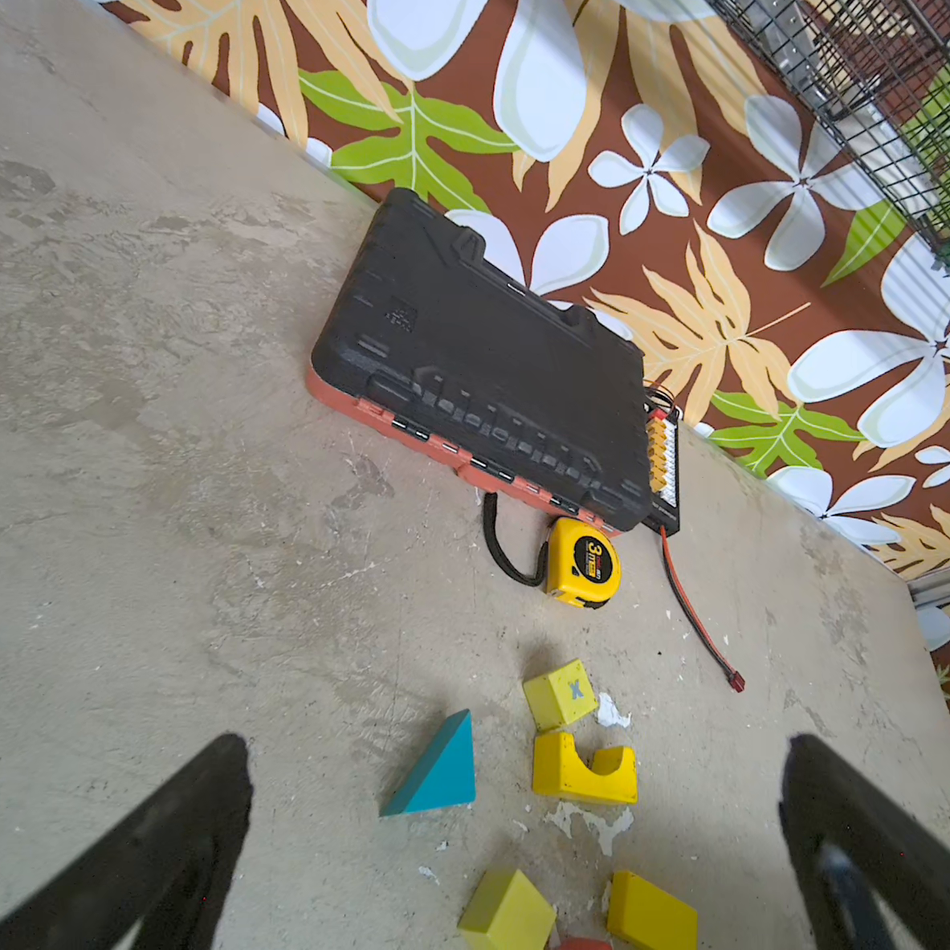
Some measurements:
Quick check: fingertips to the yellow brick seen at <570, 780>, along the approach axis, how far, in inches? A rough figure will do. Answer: 5
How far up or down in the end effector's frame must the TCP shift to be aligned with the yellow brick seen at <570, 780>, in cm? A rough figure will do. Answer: down by 20
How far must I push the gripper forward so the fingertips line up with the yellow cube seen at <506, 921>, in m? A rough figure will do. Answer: 0.07
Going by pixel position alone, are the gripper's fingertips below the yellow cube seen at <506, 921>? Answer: no
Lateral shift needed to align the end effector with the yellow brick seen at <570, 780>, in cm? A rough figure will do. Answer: right by 3
